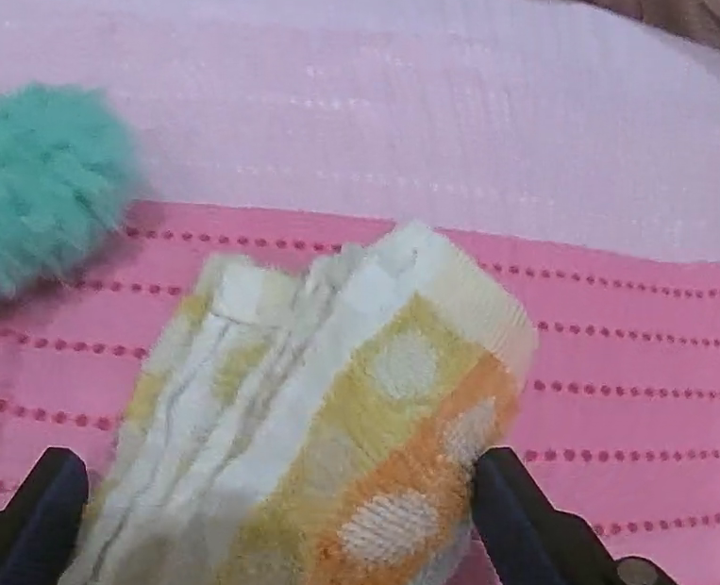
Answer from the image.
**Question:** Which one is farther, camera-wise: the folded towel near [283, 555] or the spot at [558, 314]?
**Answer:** The spot at [558, 314].

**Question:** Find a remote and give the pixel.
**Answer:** Not in the image.

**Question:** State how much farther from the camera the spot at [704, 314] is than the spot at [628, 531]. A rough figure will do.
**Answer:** 2 in.

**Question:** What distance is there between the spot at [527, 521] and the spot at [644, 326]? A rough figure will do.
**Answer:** 4 in.

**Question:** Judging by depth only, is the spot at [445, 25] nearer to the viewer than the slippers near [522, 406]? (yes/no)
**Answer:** Slippers not visible.

